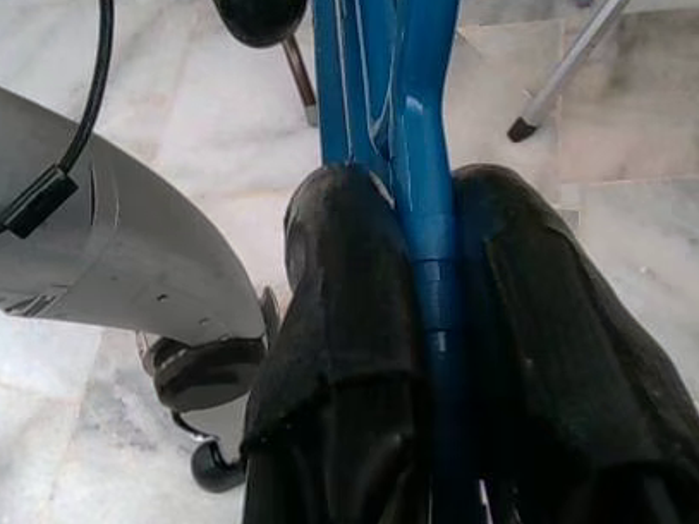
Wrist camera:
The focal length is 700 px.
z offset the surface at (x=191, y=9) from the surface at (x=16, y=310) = 83.1 cm
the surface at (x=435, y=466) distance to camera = 7.5 cm
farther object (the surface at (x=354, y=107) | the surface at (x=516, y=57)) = the surface at (x=516, y=57)
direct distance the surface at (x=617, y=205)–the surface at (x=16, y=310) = 74.5 cm
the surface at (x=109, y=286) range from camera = 29.6 cm
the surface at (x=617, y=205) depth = 85.8 cm
